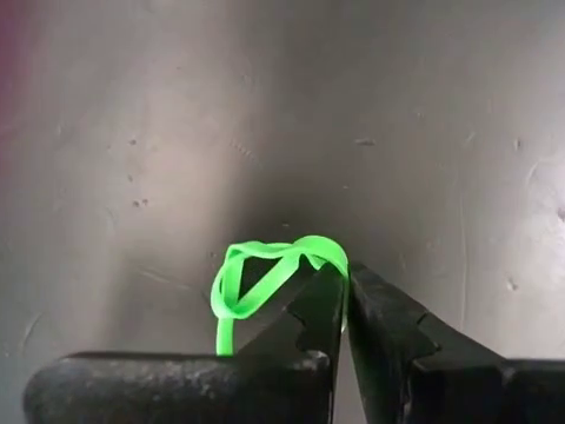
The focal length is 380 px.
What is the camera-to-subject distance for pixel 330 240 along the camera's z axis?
13.1cm

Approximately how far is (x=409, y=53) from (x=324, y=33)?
0.031 metres

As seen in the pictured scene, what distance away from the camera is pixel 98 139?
0.421 ft

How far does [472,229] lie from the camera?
0.452 feet

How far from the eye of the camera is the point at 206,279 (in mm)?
131

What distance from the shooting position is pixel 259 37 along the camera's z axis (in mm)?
132

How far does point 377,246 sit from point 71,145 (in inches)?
4.30

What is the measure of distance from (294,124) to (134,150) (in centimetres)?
5.5

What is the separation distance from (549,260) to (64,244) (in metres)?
0.175

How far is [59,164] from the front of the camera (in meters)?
0.127

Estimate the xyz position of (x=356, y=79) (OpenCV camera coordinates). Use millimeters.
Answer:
(26, -47, 134)

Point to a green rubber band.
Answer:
(270, 265)

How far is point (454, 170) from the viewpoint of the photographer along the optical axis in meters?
0.137

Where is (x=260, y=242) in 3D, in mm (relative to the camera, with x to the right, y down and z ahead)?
(-7, 10, 132)

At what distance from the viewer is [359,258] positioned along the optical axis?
0.135 meters
